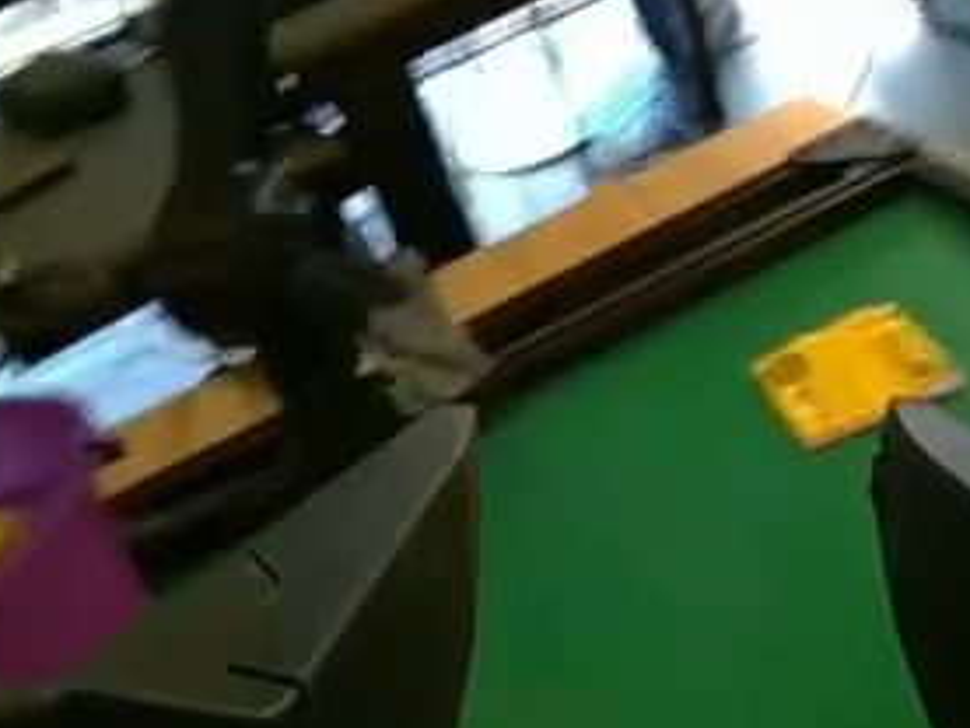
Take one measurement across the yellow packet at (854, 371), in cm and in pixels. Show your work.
Physical size ~ 8.4 cm
Endpoints: (774, 407), (928, 340)
Size in pixels = sqrt((928 - 774)**2 + (407 - 340)**2) = 168 px
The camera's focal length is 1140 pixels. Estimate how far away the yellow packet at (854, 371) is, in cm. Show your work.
Depth = focal length * physical size / size in pixels = 1140 * 8.4 / 168 = 57.0 cm
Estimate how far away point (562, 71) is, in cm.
332.1
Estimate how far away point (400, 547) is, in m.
0.072
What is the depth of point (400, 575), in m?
0.072
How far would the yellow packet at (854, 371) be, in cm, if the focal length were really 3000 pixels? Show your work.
Depth = focal length * physical size / size in pixels = 3000 * 8.4 / 168 = 150.0 cm
